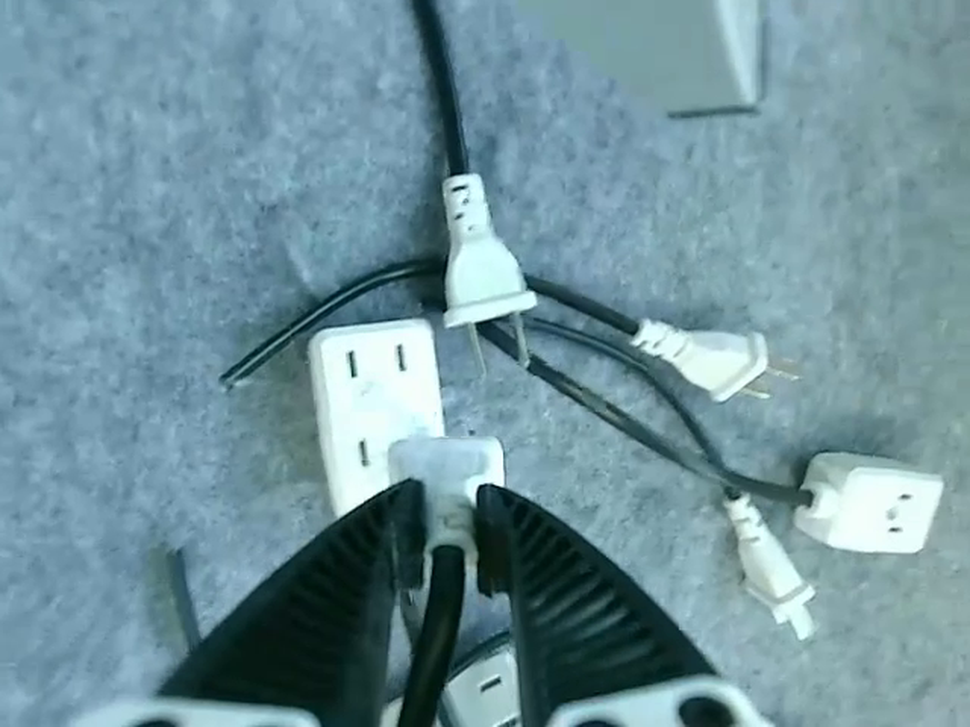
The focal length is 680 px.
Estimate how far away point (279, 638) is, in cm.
8.6
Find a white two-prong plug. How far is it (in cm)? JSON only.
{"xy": [441, 465], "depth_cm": 13.5}
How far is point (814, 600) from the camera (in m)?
0.252
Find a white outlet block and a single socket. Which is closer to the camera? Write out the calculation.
White outlet block: at (375, 399), depth ≈ 16.7 cm
Single socket: at (873, 505), depth ≈ 22.7 cm
Comparison: 16.7 < 22.7
Closer to the camera: white outlet block
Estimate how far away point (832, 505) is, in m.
0.222
